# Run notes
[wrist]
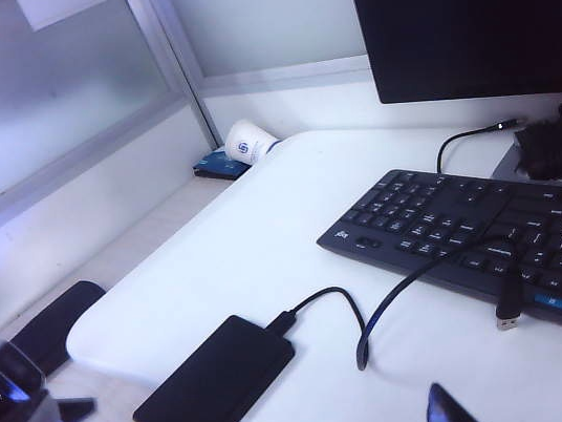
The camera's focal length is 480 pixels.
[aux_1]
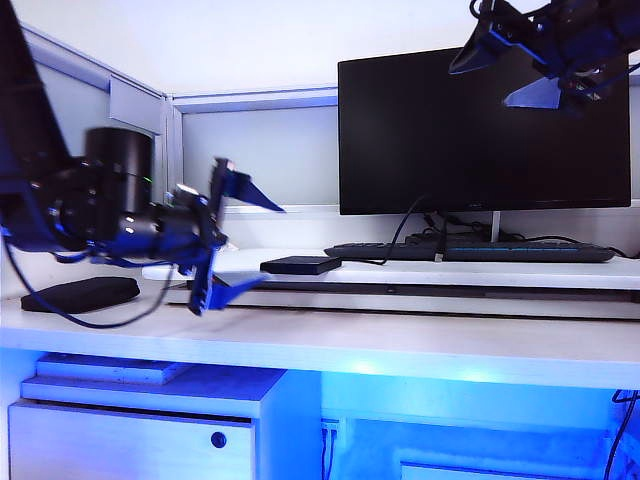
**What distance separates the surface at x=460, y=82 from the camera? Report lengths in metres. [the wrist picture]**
About 0.478 m

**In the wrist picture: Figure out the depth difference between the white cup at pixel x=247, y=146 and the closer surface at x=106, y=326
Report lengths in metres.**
About 0.281 m

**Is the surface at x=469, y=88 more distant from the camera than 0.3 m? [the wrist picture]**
Yes

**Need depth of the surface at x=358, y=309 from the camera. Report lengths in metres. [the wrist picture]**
About 0.406 m

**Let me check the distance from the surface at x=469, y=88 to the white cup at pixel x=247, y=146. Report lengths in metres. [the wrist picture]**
About 0.404 m

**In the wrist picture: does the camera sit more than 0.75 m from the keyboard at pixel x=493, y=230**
No

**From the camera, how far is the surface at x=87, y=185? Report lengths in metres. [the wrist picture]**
About 0.777 m

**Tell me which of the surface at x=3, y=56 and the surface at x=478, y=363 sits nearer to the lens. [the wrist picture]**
The surface at x=478, y=363

